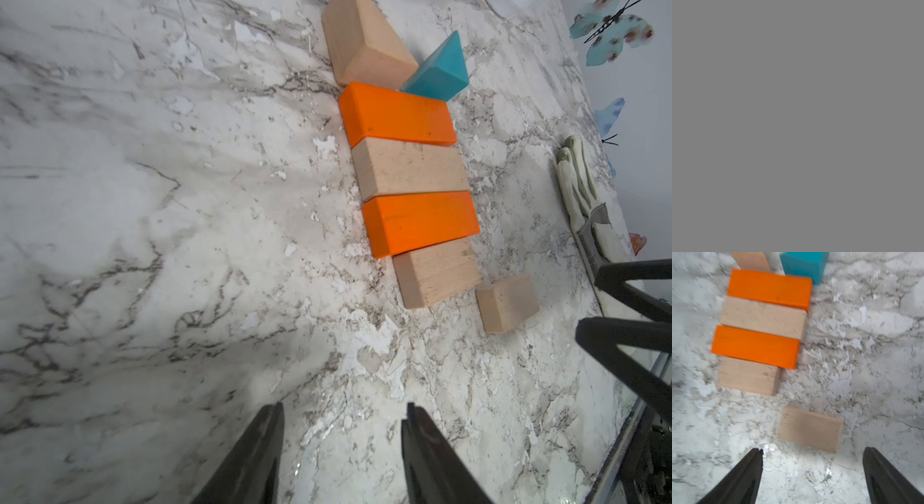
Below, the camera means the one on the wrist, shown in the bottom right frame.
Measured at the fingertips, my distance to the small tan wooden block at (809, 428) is 4 cm.
